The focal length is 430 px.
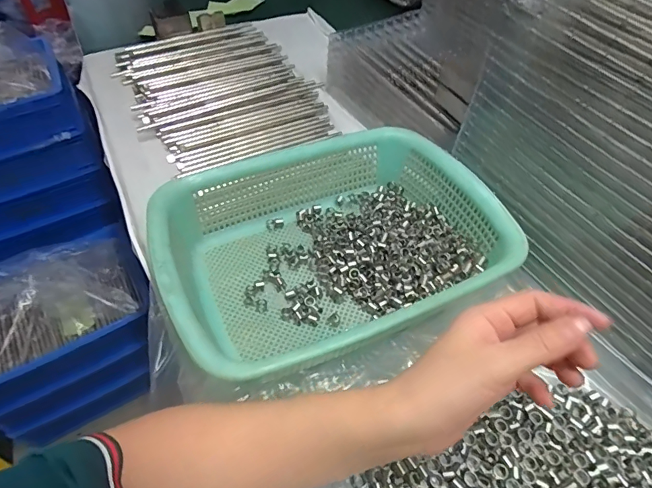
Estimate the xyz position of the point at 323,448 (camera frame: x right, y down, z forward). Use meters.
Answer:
(-0.001, 0.122, 0.255)

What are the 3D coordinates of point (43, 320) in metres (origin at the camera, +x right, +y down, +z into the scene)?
(-0.587, 0.160, 0.885)

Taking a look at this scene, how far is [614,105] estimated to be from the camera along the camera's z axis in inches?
11.18

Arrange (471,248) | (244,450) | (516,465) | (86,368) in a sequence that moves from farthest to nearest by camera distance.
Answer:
(86,368)
(471,248)
(516,465)
(244,450)

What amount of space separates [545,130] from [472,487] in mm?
273

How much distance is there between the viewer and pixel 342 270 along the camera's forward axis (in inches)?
16.28

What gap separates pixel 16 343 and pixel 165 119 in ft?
2.034

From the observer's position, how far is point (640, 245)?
30.3cm

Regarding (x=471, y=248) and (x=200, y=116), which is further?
(x=200, y=116)

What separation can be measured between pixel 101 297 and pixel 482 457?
827 mm

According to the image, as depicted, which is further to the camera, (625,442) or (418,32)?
(418,32)

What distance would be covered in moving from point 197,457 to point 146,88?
524 mm

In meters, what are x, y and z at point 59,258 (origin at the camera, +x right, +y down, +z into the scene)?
(-0.609, 0.034, 0.973)

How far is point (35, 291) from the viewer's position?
91.4cm

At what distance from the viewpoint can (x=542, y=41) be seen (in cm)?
31.8

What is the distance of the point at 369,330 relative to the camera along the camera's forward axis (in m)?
0.304

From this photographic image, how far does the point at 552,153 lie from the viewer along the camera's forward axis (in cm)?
33.5

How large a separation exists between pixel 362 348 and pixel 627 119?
0.255 m

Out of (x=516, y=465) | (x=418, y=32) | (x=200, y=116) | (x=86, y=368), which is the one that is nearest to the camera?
(x=516, y=465)

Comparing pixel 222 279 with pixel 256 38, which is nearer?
pixel 222 279

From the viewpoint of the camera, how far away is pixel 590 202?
0.321 m

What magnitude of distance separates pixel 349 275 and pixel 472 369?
0.188 metres

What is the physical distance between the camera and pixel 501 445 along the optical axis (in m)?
0.319
